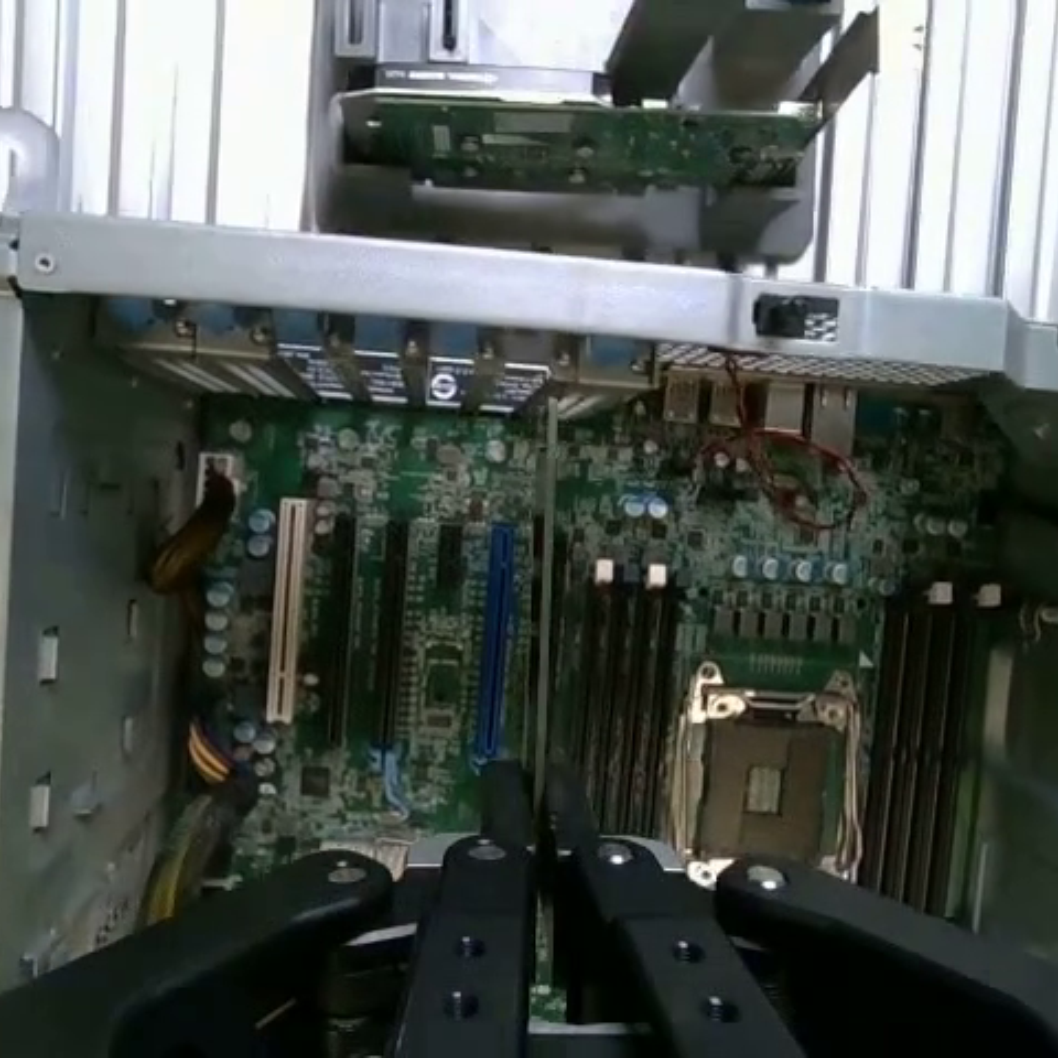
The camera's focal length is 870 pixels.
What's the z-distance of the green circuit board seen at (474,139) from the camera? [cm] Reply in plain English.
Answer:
30.3 cm.
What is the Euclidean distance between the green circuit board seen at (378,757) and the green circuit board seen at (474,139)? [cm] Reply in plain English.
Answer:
approx 23.1 cm
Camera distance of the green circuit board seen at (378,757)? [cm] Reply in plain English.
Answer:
The depth is 33.9 cm.
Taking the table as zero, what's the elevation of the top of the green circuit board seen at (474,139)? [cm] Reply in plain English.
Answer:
Its top is 7.9 cm up.
